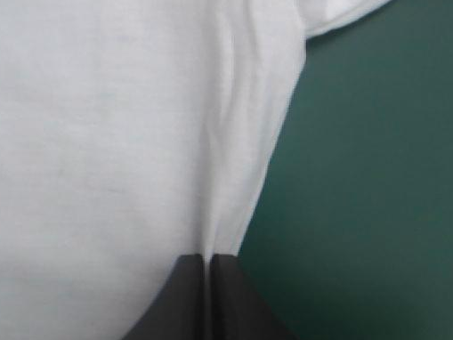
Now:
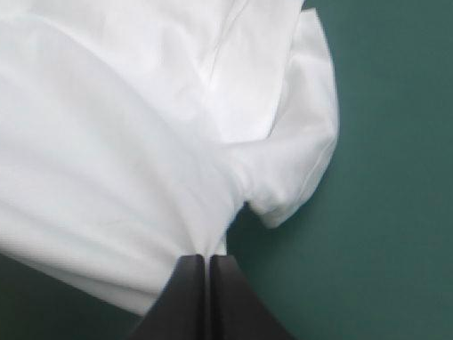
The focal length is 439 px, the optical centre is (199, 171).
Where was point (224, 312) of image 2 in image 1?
on the gripper
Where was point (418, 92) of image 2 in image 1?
out of view
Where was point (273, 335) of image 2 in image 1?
on the gripper
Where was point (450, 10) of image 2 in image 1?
out of view
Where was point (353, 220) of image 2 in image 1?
[405, 216]
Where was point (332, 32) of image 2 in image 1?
out of view
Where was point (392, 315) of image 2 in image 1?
out of view
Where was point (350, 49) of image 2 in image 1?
out of view
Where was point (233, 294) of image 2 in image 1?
on the gripper
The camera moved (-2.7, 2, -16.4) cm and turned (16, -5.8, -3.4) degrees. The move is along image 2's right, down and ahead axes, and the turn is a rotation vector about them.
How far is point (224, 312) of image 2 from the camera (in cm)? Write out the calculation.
Same point in image 1: it moves with the camera, so can't triangulate
Estimated depth ≈ 8.8 cm
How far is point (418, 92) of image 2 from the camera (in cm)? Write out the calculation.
Same point in image 1: out of view, so can't triangulate
Estimated depth ≈ 29.9 cm
